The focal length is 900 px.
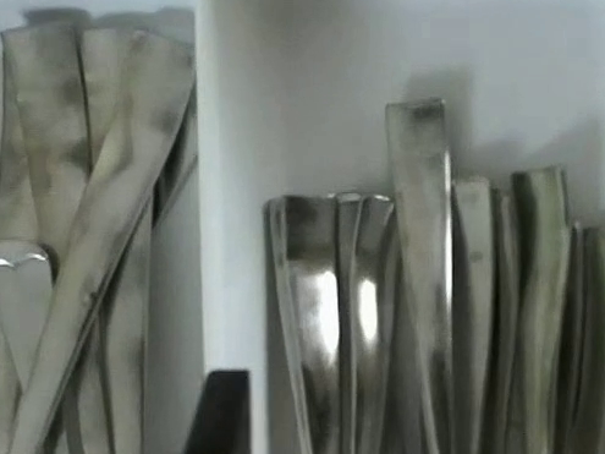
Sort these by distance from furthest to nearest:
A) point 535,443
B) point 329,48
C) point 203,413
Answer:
point 329,48
point 535,443
point 203,413

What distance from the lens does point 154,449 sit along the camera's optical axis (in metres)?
0.26

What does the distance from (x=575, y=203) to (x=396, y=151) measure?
0.05 m

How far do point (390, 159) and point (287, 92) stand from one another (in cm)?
3.6

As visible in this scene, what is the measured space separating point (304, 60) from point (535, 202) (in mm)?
79

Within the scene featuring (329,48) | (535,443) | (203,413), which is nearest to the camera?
(203,413)

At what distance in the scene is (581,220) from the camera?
25.8 cm

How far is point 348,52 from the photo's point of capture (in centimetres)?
26.9

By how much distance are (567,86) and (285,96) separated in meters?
0.08

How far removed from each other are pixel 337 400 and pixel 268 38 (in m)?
0.11

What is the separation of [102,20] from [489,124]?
12.1 centimetres

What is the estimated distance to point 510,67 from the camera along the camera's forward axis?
0.866ft

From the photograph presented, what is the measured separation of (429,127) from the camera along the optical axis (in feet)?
0.86

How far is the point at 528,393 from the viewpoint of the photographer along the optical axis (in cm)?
25.2

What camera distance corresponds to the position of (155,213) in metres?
0.27

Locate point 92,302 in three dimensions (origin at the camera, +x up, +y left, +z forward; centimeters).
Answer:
(-2.2, 6.1, 25.9)

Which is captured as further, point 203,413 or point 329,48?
point 329,48

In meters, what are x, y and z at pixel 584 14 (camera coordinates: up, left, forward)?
(0.060, -0.080, 0.260)

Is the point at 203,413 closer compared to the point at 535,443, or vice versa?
the point at 203,413

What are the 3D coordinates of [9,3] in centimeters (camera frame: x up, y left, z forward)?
(6.6, 8.7, 27.5)

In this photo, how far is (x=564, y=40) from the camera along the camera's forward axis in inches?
10.29

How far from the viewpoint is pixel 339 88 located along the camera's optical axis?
0.27m
